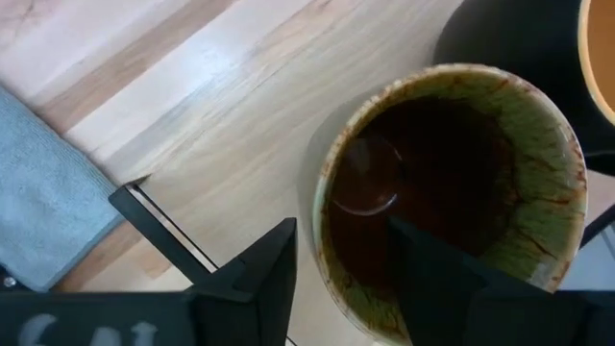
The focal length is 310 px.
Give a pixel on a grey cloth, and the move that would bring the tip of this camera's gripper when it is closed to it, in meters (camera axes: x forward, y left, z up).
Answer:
[48,192], offset (0.194, 0.268, 0.003)

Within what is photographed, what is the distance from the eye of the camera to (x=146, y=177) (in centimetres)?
19.2

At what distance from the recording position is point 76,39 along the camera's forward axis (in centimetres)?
30.5

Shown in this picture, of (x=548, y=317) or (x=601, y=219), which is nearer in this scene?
(x=548, y=317)

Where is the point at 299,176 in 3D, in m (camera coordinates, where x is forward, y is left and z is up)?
(0.211, 0.008, 0.000)

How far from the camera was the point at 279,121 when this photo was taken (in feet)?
0.668

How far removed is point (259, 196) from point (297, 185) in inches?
1.03

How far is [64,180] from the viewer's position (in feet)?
1.001

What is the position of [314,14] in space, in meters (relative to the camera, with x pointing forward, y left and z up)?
(0.341, -0.005, 0.178)

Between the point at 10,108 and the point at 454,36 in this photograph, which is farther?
the point at 10,108

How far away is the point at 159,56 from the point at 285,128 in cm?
20.3

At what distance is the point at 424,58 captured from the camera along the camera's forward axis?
0.710 feet

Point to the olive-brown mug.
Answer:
[452,183]

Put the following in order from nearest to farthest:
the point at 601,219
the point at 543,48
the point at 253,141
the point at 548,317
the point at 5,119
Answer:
the point at 548,317
the point at 543,48
the point at 253,141
the point at 5,119
the point at 601,219

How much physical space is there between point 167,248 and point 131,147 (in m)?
0.201

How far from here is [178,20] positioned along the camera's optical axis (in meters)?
0.318

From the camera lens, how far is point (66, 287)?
0.336m

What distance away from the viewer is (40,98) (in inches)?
12.09

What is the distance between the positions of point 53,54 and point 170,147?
0.140 metres
